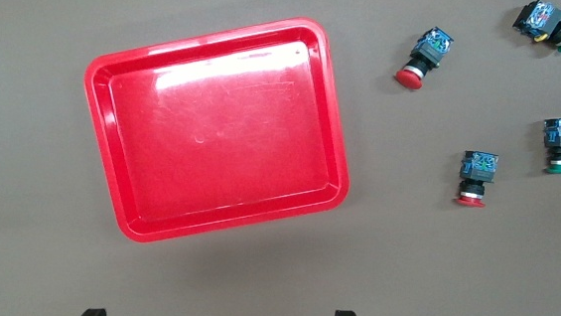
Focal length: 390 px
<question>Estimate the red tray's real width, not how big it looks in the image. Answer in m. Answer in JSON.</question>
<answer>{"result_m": 0.329}</answer>
